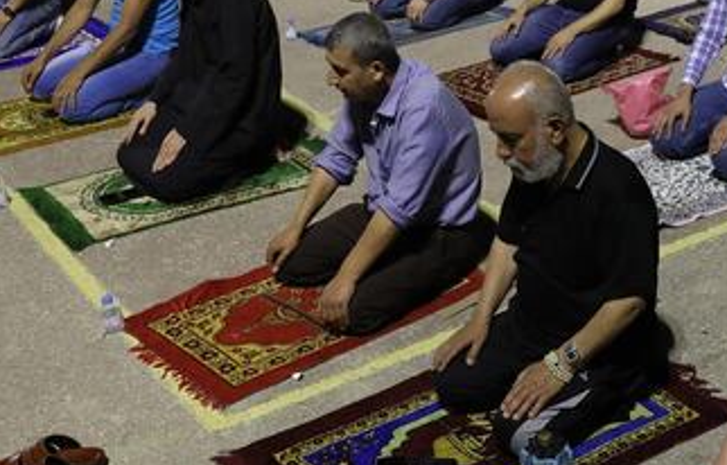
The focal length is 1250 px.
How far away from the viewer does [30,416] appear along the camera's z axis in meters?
5.88

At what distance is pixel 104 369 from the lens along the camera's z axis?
6.20 m

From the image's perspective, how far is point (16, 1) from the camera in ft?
35.5

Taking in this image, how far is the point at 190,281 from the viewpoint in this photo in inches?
274

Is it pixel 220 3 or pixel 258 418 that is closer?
pixel 258 418

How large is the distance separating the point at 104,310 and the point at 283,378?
3.63 feet

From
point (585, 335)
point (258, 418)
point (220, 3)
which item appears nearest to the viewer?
point (585, 335)

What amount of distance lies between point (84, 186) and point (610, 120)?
3.47 meters

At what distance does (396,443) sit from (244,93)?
301 centimetres

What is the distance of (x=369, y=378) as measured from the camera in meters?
5.82

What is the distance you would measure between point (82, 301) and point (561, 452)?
3391 millimetres

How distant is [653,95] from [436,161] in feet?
9.52

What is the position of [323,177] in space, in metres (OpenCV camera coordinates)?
(-0.19, -0.27, 6.30)

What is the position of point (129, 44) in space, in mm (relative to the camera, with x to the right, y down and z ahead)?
(-1630, -1347, 9254)

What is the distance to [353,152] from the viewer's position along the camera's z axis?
6.26 meters

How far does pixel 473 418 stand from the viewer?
5.32 metres

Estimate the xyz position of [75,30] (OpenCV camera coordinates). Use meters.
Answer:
(-1.99, -1.43, 9.21)

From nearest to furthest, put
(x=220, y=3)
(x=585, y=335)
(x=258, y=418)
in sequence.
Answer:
1. (x=585, y=335)
2. (x=258, y=418)
3. (x=220, y=3)

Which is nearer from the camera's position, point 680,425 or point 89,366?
point 680,425

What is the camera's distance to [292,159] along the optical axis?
329 inches

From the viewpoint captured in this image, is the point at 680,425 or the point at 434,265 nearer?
the point at 680,425

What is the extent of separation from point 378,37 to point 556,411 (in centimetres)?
188

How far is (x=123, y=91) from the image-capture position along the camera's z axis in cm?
922
